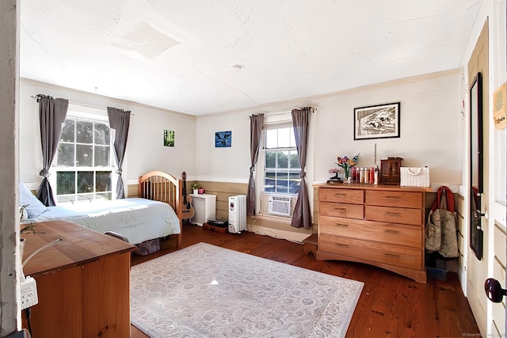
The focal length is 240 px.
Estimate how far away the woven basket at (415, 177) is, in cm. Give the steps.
Opposite edges: (400, 176), (429, 176)
Physical size ≈ 32.2 cm
Apparent size = 429 − 400 = 29 px
Distance from the camera = focal length × physical size / apparent size = 240 × 32.2 / 29 = 266.5 cm
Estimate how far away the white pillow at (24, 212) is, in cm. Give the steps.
Opposite edges: (23, 204), (23, 221)
Physical size ≈ 16.9 cm
Apparent size = 221 − 204 = 17 px
Distance from the camera = focal length × physical size / apparent size = 240 × 16.9 / 17 = 238.6 cm
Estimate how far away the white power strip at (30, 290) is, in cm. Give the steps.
Opposite edges: (28, 276), (29, 307)
Physical size ≈ 10.7 cm
Apparent size = √((29 − 28)² + (307 − 276)²) = 31 px
Distance from the camera = focal length × physical size / apparent size = 240 × 10.7 / 31 = 82.8 cm
